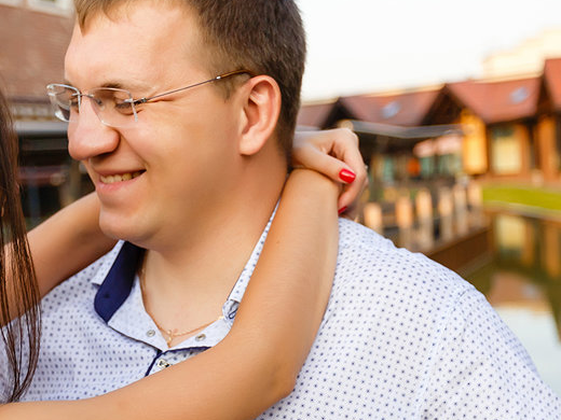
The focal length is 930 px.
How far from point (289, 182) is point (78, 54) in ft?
1.46

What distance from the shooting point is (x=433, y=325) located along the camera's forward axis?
1.45 meters

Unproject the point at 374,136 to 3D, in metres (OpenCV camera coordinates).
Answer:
(2.05, -1.60, 20.33)

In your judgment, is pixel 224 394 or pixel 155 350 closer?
pixel 224 394

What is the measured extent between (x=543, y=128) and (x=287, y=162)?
108 feet

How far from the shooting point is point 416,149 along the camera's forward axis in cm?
3505

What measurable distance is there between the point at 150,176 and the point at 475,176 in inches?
1499

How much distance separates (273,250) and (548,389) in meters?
0.48

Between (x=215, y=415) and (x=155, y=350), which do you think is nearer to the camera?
(x=215, y=415)

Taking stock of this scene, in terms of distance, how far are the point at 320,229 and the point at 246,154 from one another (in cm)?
26

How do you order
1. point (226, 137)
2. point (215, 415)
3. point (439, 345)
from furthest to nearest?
point (226, 137), point (439, 345), point (215, 415)

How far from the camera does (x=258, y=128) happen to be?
1739 mm

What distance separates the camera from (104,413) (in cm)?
112

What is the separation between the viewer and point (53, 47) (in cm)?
1530

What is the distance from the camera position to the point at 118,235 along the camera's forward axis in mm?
1667

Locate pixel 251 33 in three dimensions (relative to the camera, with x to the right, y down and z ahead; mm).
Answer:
(-52, -319, 1709)

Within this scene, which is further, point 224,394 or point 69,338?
point 69,338

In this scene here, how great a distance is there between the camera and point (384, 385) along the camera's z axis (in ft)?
4.76

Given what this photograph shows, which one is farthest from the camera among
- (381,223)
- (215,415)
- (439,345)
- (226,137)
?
(381,223)

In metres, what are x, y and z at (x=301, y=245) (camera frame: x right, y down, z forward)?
(0.03, 0.06, 1.50)

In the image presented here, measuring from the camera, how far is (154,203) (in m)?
1.65

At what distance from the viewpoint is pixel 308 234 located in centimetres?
153

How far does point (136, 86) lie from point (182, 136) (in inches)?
4.6
